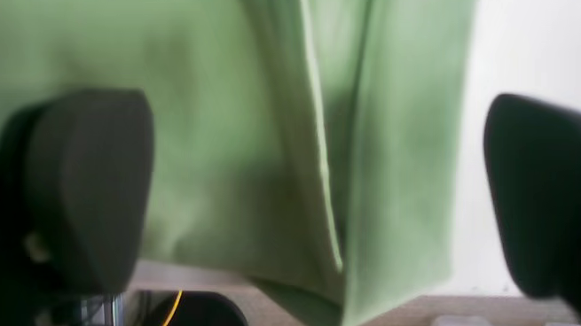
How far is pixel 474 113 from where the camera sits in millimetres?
162

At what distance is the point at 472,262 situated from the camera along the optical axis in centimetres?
18.1

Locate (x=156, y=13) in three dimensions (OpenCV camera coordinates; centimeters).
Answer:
(-4.1, -4.6, 15.0)

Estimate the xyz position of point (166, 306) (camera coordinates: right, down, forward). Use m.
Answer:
(-0.242, 0.282, 0.974)

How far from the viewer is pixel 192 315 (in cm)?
97.0

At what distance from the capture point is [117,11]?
0.488 ft

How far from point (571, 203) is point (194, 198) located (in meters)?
0.097

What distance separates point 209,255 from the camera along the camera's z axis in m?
0.144

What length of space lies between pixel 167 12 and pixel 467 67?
0.324 feet

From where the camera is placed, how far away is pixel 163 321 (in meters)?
0.977

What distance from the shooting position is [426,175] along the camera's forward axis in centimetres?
13.7

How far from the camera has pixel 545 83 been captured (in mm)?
169

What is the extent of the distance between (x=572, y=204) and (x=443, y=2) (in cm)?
8.8

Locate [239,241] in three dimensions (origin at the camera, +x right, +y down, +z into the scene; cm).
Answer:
(-1.4, 2.2, 14.0)

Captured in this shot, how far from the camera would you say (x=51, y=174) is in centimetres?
6.8
